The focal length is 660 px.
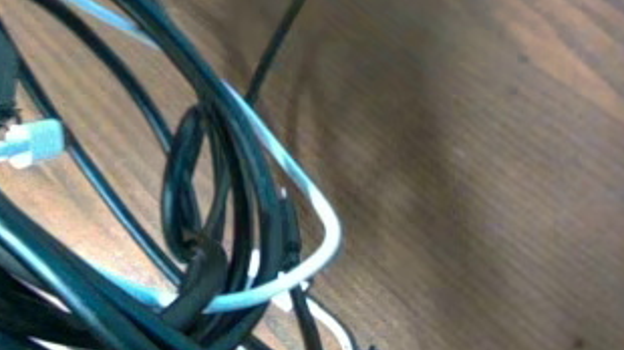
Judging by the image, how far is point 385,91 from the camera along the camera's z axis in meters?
0.296

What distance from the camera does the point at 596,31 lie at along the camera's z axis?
30.7 centimetres

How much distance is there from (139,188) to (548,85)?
0.178 m

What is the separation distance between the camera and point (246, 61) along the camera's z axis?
300mm

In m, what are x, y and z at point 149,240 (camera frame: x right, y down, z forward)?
(-0.067, 0.027, 0.262)

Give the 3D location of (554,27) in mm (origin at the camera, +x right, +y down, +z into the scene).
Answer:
(102, -64, 307)

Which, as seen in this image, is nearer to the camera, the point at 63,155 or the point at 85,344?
the point at 85,344

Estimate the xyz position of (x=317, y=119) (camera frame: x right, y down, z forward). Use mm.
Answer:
(1, -24, 291)

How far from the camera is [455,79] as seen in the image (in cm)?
29.8

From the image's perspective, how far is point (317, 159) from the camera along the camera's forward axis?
284 mm

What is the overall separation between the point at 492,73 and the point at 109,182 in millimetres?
172

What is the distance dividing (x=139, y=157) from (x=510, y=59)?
0.543ft

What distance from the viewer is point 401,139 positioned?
28.8cm

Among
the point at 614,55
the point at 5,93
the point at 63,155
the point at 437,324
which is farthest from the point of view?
the point at 614,55

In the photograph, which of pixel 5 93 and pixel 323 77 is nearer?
pixel 5 93

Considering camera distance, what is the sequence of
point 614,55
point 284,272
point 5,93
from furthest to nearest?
point 614,55 → point 284,272 → point 5,93

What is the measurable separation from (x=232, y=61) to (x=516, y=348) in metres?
0.167

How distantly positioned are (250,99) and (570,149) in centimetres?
13.2

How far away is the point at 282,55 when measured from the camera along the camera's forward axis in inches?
11.87

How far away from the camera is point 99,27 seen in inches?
12.07

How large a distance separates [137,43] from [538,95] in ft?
0.584

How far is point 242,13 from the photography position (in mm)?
309
